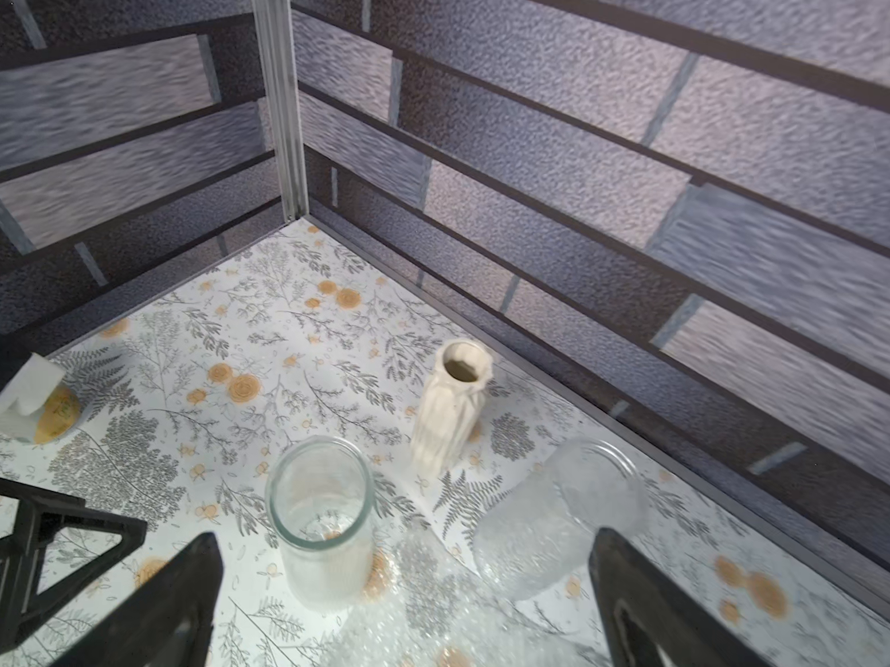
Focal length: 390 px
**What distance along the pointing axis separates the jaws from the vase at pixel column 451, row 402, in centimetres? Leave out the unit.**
21.9

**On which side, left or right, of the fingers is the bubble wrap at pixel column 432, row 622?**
right

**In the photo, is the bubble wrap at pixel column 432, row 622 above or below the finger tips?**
below

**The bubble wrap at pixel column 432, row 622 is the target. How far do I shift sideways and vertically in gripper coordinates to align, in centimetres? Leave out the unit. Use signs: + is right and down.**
+2.8, +31.1

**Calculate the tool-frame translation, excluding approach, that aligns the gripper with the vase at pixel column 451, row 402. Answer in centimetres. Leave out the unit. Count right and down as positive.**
+4.3, +11.7

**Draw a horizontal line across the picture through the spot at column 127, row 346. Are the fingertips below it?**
yes

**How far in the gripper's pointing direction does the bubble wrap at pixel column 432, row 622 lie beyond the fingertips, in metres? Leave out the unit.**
0.153

